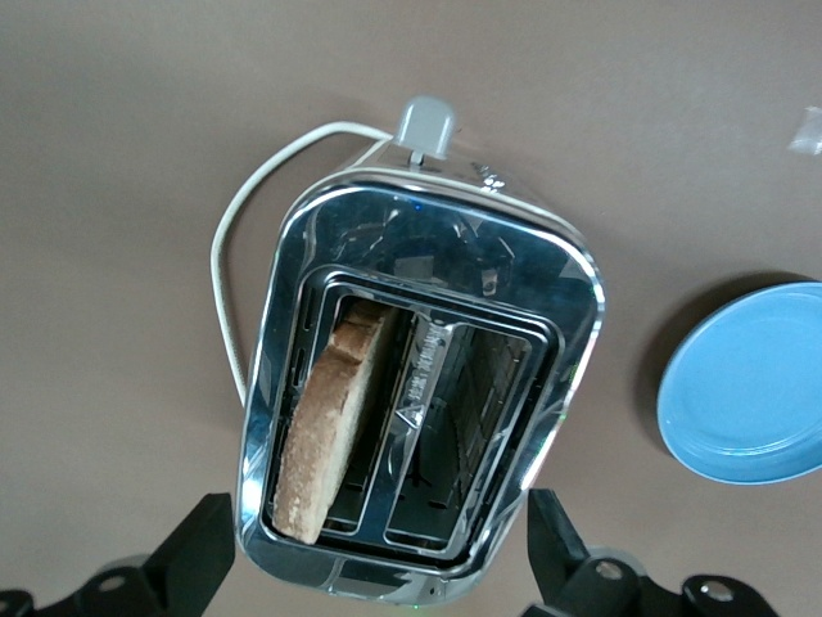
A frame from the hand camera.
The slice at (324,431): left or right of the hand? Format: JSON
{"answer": "left"}

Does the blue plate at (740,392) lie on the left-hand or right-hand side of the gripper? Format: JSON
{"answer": "right"}

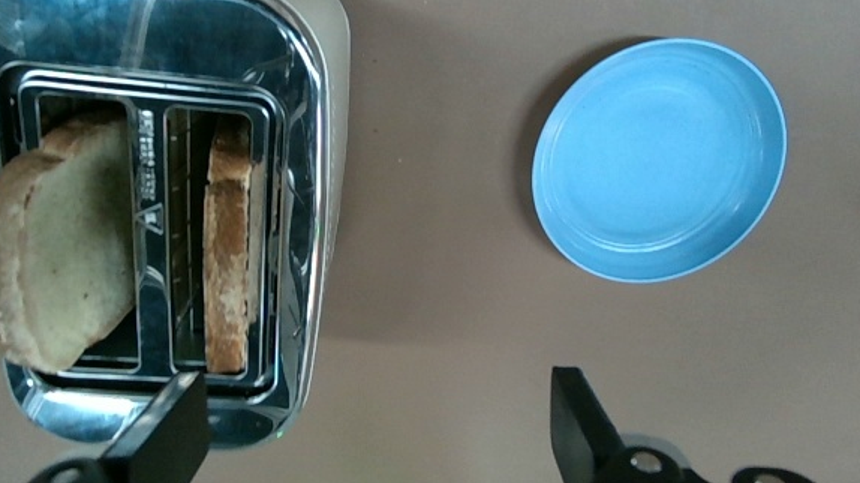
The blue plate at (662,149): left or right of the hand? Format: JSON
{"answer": "right"}

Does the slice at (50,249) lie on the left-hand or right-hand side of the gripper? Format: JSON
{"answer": "left"}

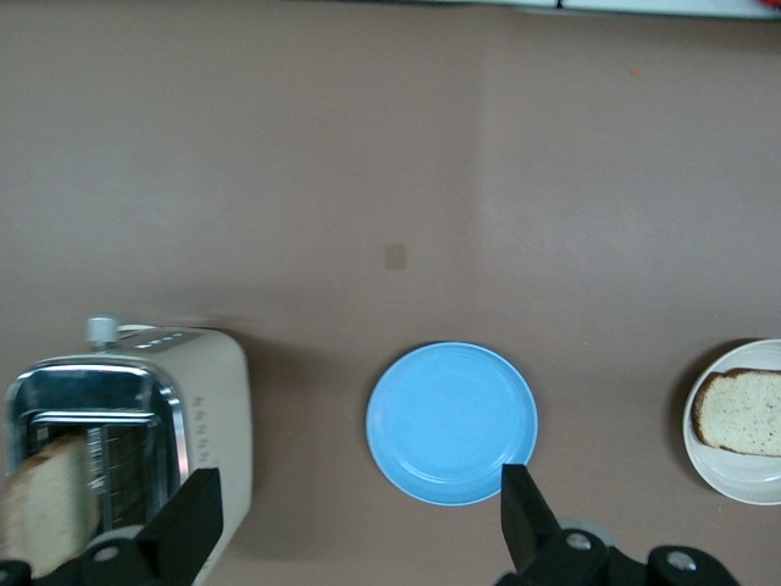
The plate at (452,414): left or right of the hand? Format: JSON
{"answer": "right"}

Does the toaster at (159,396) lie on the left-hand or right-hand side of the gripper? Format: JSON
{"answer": "left"}

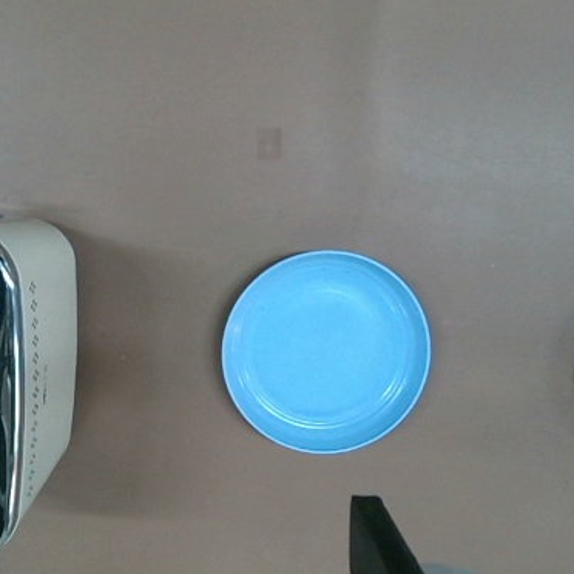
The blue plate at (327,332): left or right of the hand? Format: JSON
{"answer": "right"}

